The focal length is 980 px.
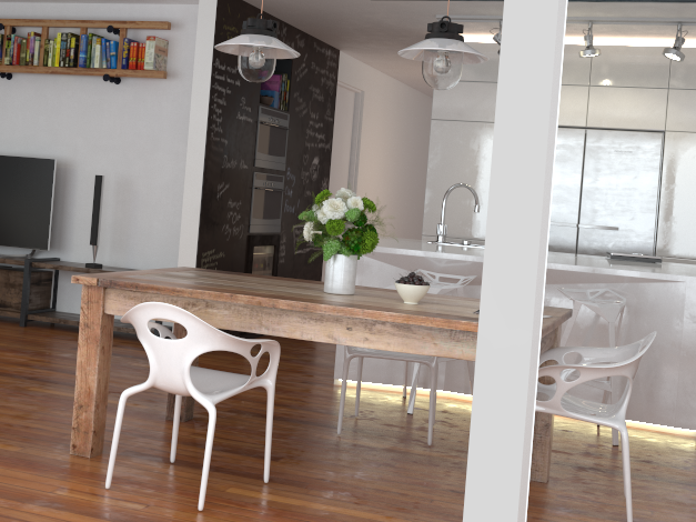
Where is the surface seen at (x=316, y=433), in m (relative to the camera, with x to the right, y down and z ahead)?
(-0.15, 0.83, 4.79)

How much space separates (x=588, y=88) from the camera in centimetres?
730

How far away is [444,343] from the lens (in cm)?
357

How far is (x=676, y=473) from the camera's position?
458cm

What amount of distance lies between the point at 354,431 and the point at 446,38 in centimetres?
203

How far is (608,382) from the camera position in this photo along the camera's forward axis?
5.12m

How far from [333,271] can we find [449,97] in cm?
390

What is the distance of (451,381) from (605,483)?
65.1 inches

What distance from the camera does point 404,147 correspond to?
11.2 meters

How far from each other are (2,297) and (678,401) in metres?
4.96

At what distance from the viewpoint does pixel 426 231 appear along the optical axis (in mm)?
7742

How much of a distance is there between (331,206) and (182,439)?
1.30 meters

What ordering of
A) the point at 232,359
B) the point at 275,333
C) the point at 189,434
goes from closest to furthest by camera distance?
the point at 275,333 < the point at 189,434 < the point at 232,359

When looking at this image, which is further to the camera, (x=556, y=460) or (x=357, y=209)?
(x=556, y=460)

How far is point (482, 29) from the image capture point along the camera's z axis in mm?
7356

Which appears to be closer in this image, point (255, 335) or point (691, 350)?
point (691, 350)

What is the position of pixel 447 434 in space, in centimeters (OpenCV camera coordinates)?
(50, 87, 499)

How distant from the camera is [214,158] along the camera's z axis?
681 centimetres

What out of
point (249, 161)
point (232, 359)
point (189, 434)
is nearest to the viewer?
point (189, 434)

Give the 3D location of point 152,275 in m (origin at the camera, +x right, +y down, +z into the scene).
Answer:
(-0.85, 0.06, 4.27)

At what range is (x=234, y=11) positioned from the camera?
6.87 m

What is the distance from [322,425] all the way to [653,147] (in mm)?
3636

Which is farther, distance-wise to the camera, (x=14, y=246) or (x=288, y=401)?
(x=14, y=246)
